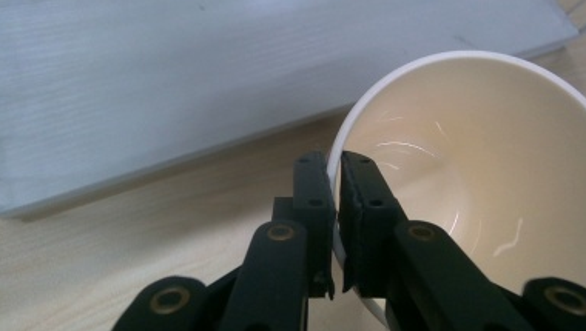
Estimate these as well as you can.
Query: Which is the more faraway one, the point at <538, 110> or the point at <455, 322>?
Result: the point at <538, 110>
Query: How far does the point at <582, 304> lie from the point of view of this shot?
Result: 5.5cm
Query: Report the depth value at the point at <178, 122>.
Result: 19.1cm
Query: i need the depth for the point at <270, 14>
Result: 22.1cm
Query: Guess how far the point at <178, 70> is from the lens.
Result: 20.2cm
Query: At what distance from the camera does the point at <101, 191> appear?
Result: 18.9cm
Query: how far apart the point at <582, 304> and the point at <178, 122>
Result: 18.4cm
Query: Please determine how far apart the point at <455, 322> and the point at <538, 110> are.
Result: 12.1cm
